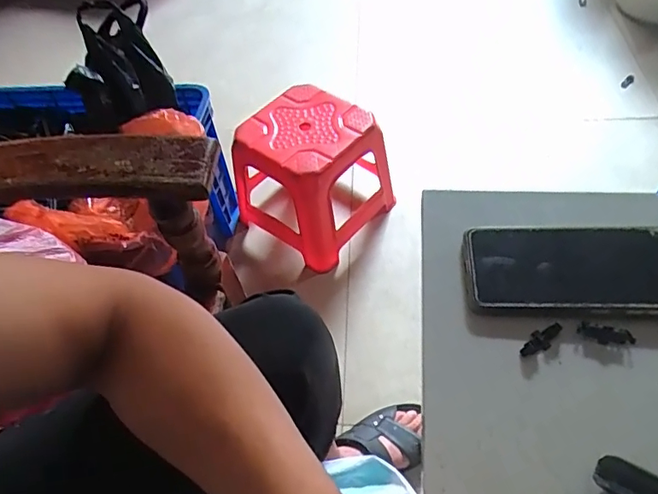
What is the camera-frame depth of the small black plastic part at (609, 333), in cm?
35.5
